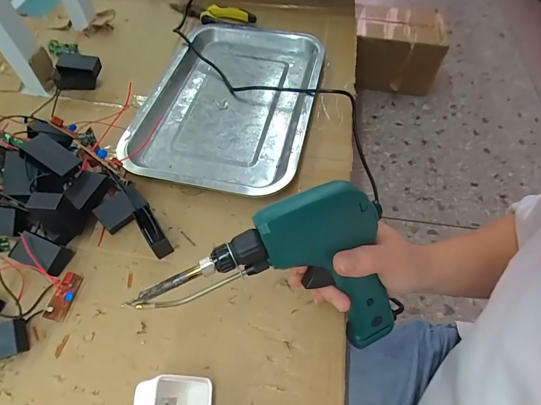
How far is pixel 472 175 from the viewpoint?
144.7 cm

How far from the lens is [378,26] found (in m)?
1.583

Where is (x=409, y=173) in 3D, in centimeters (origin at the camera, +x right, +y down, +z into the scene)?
(59.1, -12.2, 142.3)

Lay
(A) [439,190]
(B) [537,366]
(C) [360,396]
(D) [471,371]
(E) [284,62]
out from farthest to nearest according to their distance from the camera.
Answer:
(A) [439,190]
(E) [284,62]
(C) [360,396]
(D) [471,371]
(B) [537,366]

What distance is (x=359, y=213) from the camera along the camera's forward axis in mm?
246

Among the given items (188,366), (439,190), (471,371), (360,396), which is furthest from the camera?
(439,190)

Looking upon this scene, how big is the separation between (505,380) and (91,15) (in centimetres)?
69.4

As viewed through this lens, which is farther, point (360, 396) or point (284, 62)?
point (284, 62)

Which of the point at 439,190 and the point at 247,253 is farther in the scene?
the point at 439,190

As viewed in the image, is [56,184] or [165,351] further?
[56,184]

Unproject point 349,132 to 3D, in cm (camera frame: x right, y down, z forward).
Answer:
(10.2, -9.1, 43.4)

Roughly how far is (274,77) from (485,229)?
332 millimetres

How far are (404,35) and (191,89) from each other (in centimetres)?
141.2

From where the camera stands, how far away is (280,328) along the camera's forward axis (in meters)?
0.298

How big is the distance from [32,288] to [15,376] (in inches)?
2.97

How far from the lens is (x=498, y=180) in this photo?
1.441 m

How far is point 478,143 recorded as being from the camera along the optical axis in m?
1.554

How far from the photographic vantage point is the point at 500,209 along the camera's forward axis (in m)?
1.344

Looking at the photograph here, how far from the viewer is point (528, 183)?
1.420m

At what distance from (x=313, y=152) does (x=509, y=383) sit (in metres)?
0.283

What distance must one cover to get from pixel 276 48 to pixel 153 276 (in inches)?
15.58

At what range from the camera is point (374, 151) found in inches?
59.23

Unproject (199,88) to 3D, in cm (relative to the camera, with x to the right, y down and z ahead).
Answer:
(-10.0, -16.1, 47.3)
